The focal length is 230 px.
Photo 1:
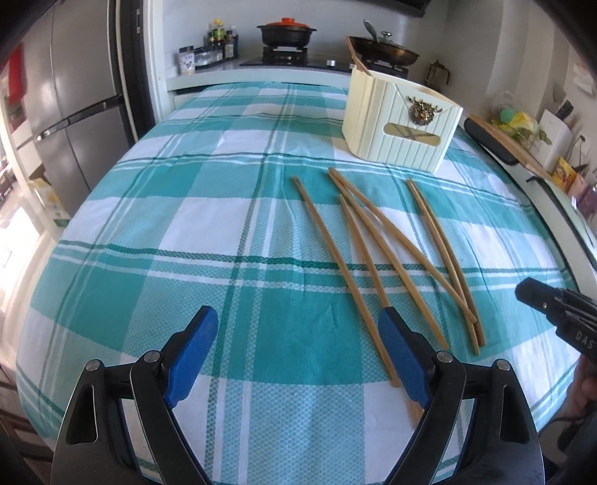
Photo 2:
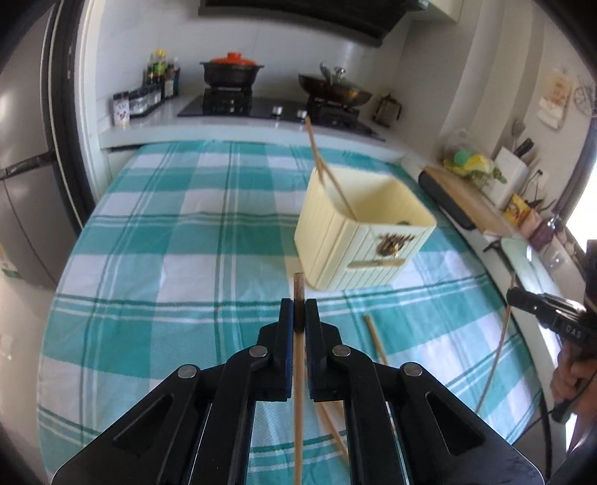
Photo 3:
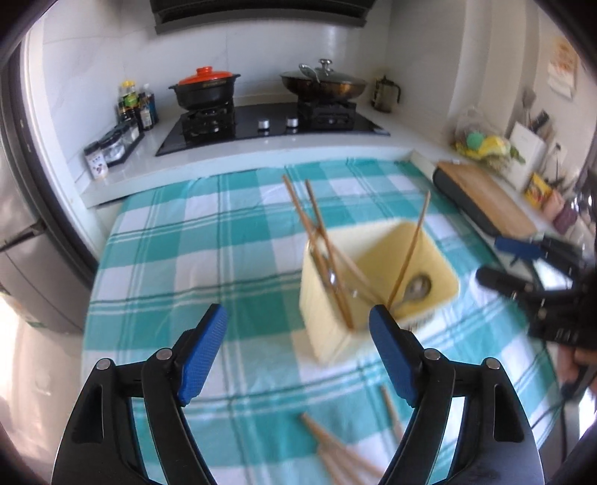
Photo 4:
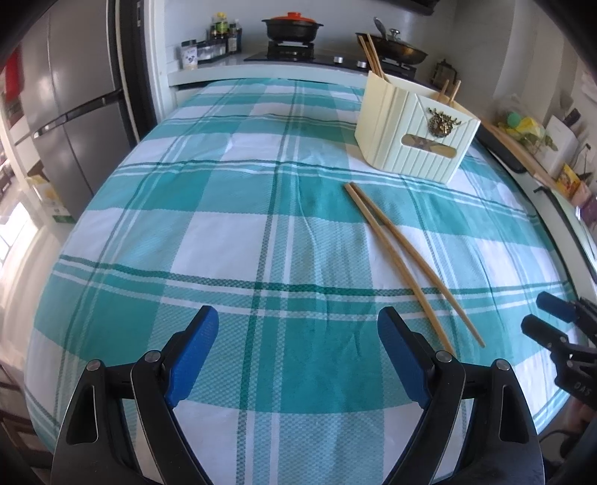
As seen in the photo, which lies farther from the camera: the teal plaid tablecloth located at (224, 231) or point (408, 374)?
The teal plaid tablecloth located at (224, 231) is the farther one.

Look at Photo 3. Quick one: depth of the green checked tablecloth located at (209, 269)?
I'd say 365mm.

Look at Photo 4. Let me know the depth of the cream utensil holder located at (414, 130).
I'd estimate 241mm.

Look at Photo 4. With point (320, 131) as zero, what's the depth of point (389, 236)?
Close to -131mm.

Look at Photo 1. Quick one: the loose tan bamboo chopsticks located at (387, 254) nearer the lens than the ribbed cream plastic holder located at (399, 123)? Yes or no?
Yes.

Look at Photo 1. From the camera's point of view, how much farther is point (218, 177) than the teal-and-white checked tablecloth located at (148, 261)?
81mm, approximately.

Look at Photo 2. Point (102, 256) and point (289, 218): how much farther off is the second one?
151mm farther.

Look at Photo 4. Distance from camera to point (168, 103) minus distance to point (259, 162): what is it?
Roughly 305mm farther from the camera.

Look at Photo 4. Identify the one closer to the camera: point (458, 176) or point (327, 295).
It's point (327, 295).

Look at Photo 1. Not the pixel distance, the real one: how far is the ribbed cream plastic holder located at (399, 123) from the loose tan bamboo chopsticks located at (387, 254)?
Looks like 192mm.

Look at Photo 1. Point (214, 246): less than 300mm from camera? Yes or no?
Yes.

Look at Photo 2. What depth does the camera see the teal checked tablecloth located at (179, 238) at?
322mm from the camera.

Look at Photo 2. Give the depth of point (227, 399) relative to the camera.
I'd estimate 54mm.

